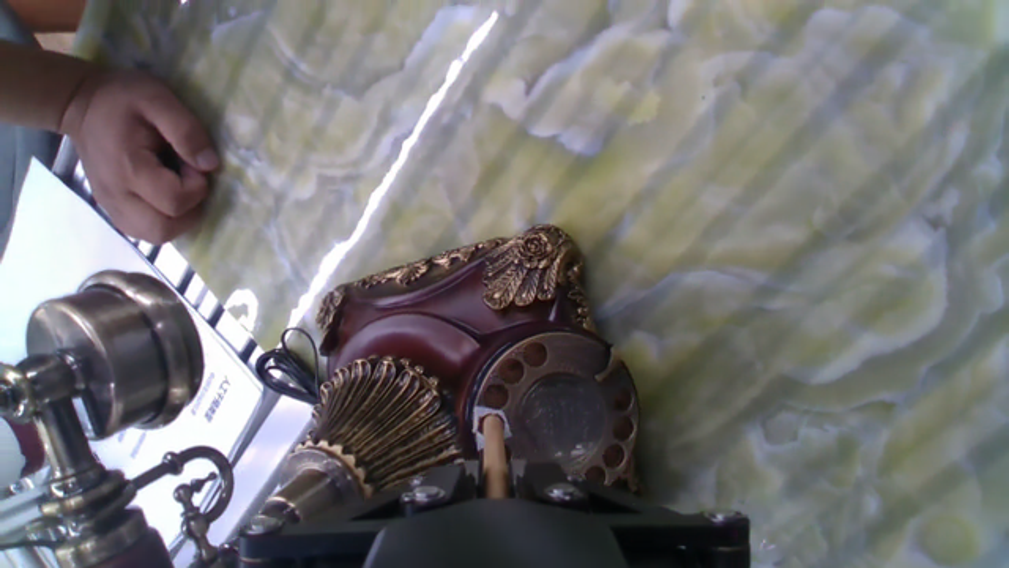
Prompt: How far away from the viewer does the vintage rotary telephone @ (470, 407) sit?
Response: 13.1 in

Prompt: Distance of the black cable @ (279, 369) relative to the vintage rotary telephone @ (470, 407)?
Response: 9.6 in

